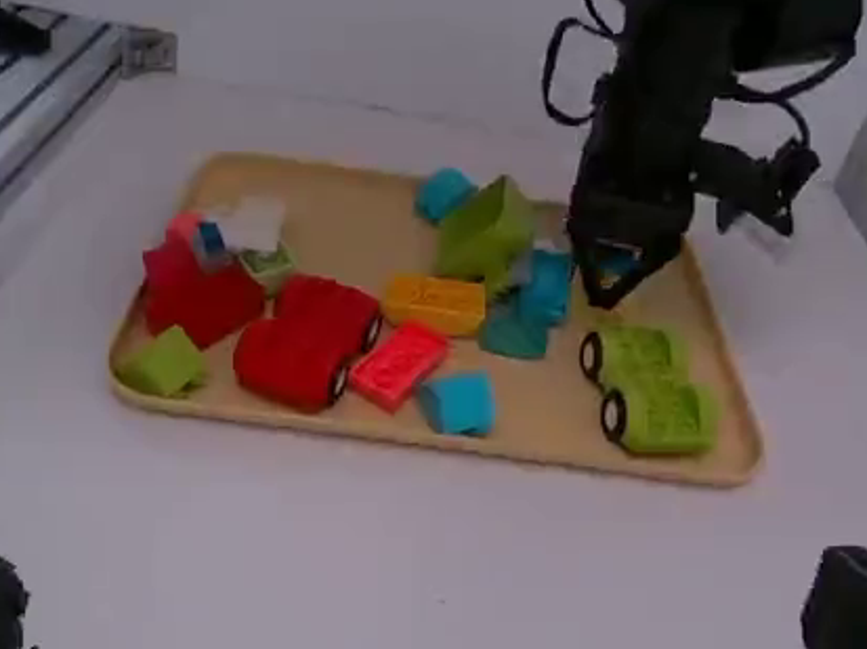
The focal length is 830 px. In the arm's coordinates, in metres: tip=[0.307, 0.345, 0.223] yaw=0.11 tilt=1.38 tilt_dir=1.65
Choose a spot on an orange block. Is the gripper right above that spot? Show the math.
Orange block: pixel (433, 303)
Where the gripper would land: below the picture
Offset right in the picture: about 0.044 m
Offset up in the picture: about 0.351 m
Picture right, in the arm's axes = (cos(yaw), sin(yaw)) = (cos(0.11), sin(0.11)) = (0.994, 0.110)
Picture up, in the arm's axes = (-sin(yaw), cos(yaw)) = (-0.110, 0.994)
Move = offset right * picture right + offset up * picture up = 0.044 * (0.994, 0.110) + 0.351 * (-0.110, 0.994) = (0.005, 0.354) m
New position = tip + move = (0.307, 0.345) + (0.005, 0.354) = (0.312, 0.699) m
Length of the move = sqrt(0.005^2 + 0.354^2) = 0.354 m
Lined up (within 0.02 m)? 0.354 >= 0.02, so no
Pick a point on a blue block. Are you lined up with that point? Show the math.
Blue block: pixel (460, 400)
Where the gripper would land: below the picture
Offset right in the picture: about 0.058 m
Offset up in the picture: about 0.272 m
Picture right, in the arm's axes = (cos(yaw), sin(yaw)) = (cos(0.11), sin(0.11)) = (0.994, 0.110)
Picture up, in the arm's axes = (-sin(yaw), cos(yaw)) = (-0.110, 0.994)
Move = offset right * picture right + offset up * picture up = 0.058 * (0.994, 0.110) + 0.272 * (-0.110, 0.994) = (0.028, 0.277) m
New position = tip + move = (0.307, 0.345) + (0.028, 0.277) = (0.335, 0.622) m
Length of the move = sqrt(0.028^2 + 0.277^2) = 0.278 m
Lined up (within 0.02 m)? 0.278 >= 0.02, so no
